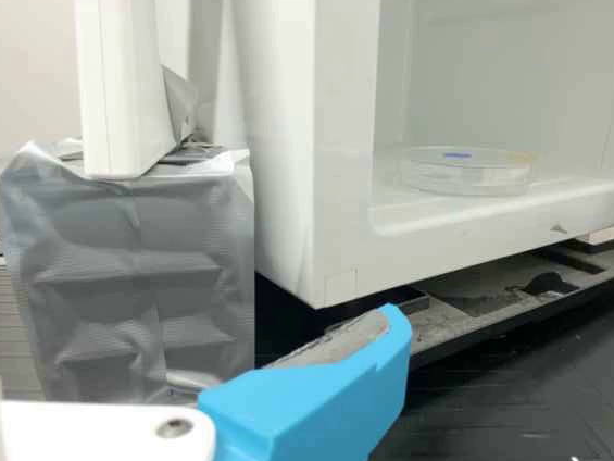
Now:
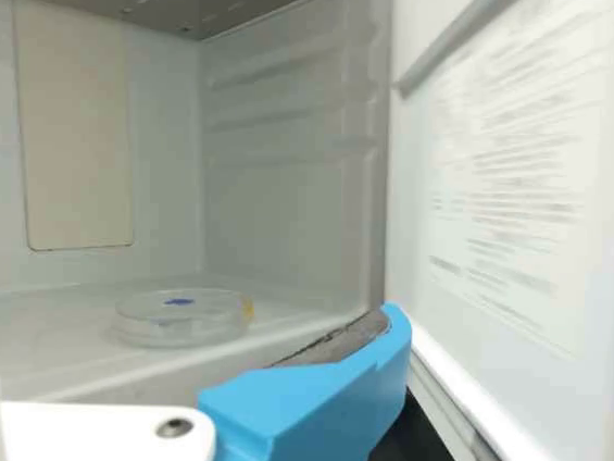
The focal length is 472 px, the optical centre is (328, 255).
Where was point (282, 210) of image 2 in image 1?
[522, 67]
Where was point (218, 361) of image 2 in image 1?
[520, 212]
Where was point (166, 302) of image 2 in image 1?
[445, 155]
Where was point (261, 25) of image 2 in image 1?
out of view
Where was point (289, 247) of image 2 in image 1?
[527, 110]
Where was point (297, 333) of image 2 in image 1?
[579, 193]
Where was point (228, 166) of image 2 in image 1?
[448, 21]
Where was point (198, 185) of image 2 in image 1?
[405, 46]
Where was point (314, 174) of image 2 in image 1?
[580, 21]
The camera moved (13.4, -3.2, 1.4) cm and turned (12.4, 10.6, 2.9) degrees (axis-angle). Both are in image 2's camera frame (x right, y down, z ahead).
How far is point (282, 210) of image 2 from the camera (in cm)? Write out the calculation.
Same point in image 1: (522, 67)
Lens distortion: small
With the camera's turn undone = (522, 67) rotated by (-12.4, -10.6, -2.9) degrees = (412, 178)
Parallax in x = 412 - 282 = 130 px
Pixels from centre = 412 - 328 = 84 px
Depth = (focal length * move right - pixels from centre * move ahead) / parallax = (472 * 13.4 - 84 * 1.4) / 130 = (6324.8 - 117.6) / 130 = 6207.2 / 130 = 47.7 cm
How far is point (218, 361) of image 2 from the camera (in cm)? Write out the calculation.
Same point in image 1: (520, 212)
Lens distortion: small
With the camera's turn undone = (520, 212) rotated by (-12.4, -10.6, -2.9) degrees = (425, 307)
Parallax in x = 425 - 218 = 207 px
Pixels from centre = 425 - 328 = 97 px
Depth = (focal length * move right - pixels from centre * move ahead) / parallax = (472 * 13.4 - 97 * 1.4) / 207 = (6324.8 - 135.8) / 207 = 6189 / 207 = 29.9 cm
